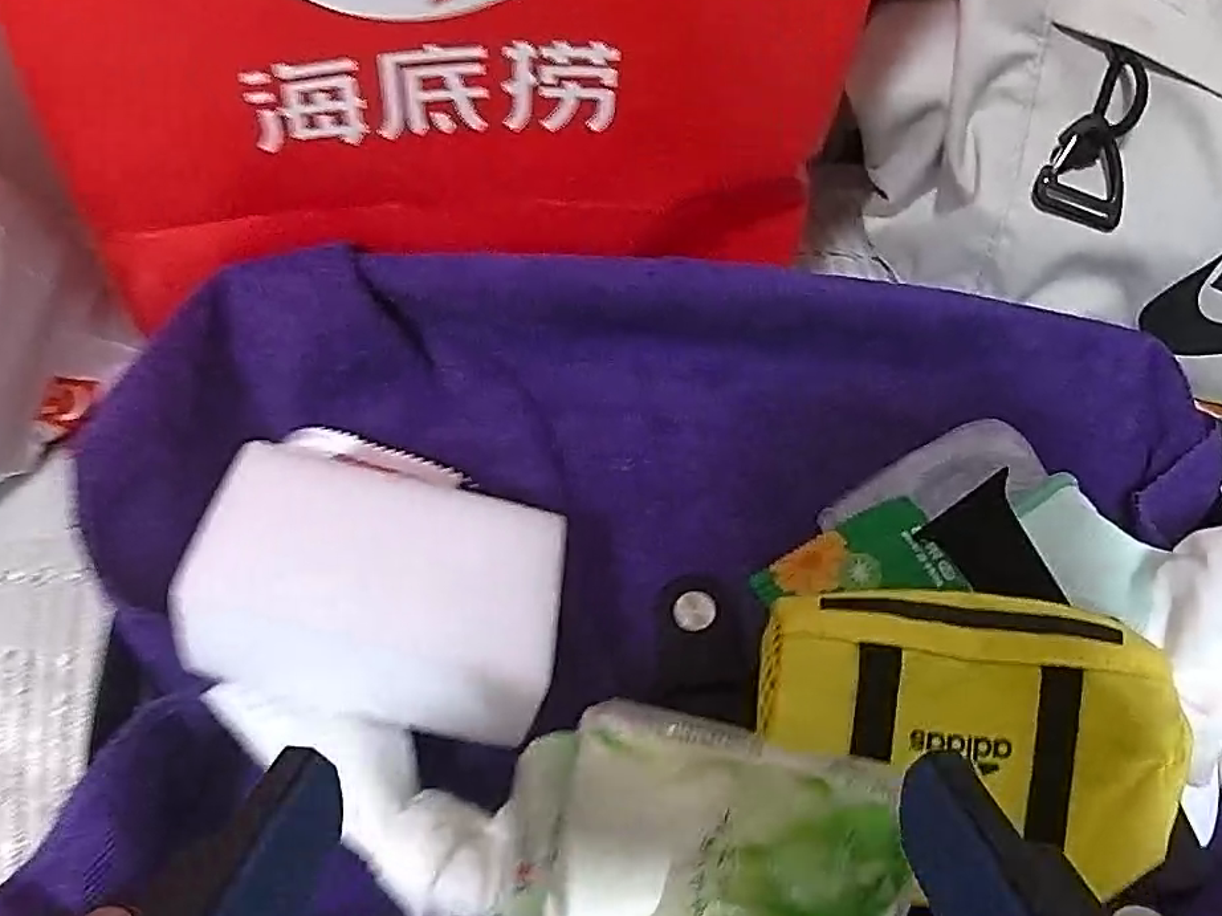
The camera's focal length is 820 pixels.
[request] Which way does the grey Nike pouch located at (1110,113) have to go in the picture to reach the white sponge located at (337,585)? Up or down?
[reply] Down
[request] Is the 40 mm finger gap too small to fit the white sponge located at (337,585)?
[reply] Yes
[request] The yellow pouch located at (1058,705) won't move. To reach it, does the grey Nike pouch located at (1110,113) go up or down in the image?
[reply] Down
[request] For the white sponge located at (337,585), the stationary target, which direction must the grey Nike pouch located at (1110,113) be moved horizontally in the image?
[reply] Left
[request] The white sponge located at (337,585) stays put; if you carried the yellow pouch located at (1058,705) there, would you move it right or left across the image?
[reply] Left
